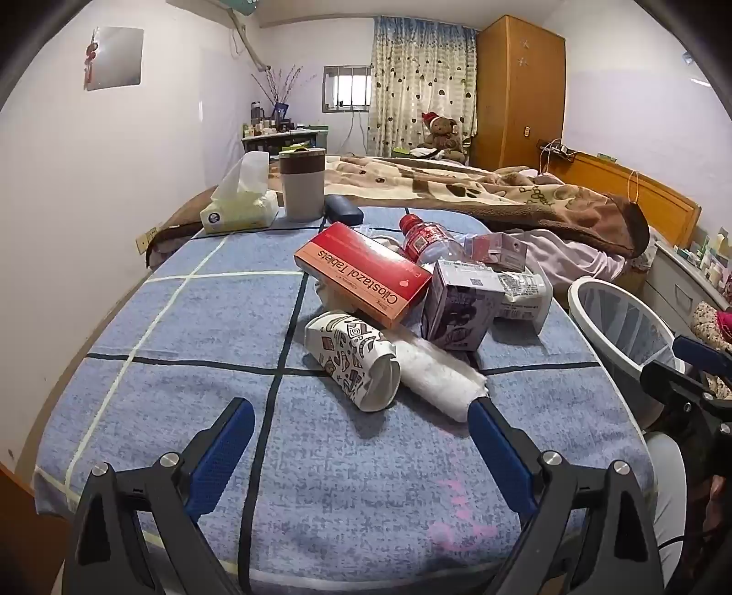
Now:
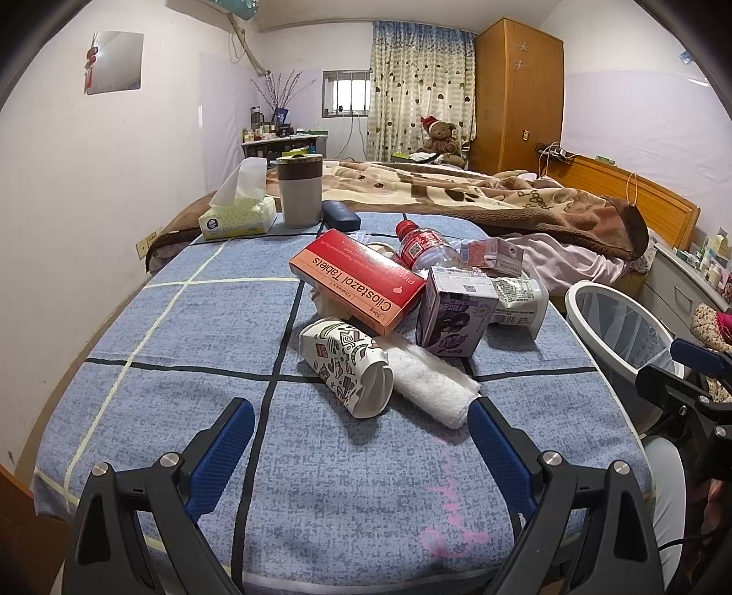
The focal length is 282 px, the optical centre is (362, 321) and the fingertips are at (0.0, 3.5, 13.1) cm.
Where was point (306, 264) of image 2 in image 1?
[312, 257]
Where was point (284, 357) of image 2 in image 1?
[289, 350]
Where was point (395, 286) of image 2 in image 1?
[401, 279]
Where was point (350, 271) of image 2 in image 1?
[356, 264]
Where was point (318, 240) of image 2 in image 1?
[323, 233]
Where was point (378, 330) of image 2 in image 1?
[384, 323]
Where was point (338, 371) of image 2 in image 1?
[345, 364]
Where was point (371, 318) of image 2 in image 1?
[378, 311]
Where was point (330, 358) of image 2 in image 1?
[336, 351]
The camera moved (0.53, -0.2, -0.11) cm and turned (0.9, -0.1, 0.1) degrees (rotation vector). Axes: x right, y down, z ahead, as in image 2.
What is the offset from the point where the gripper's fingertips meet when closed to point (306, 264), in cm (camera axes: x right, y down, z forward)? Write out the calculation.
Match in image 1: (312, 257)
Lens distortion: small
With the camera's turn undone = (312, 257) rotated by (-0.9, 0.1, -0.1) degrees = (313, 262)
Disparity in x = 313 - 306 = 7 px, too small to triangulate
Depth by eye ≈ 24.4 cm
Right of the camera ≈ -5.0 cm
Down from the camera ≈ -5.0 cm
From the fingertips = (right, down, depth) - fingertips = (-5.0, -5.0, 24.4) - (0.0, 3.5, 13.1) = (-5.0, -8.5, 11.3) cm
Is that point where the fingertips would close? no
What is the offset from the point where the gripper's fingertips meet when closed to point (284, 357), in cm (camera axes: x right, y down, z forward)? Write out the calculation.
Match in image 1: (289, 350)
Lens distortion: small
With the camera's turn undone = (289, 350) rotated by (-0.9, 0.1, -0.1) degrees = (289, 355)
Disparity in x = 289 - 284 = 5 px, too small to triangulate
Depth by eye ≈ 23.6 cm
Right of the camera ≈ -6.8 cm
Down from the camera ≈ 3.1 cm
From the fingertips = (right, down, depth) - fingertips = (-6.8, 3.1, 23.6) - (0.0, 3.5, 13.1) = (-6.8, -0.4, 10.5) cm
Is that point where the fingertips would close? no
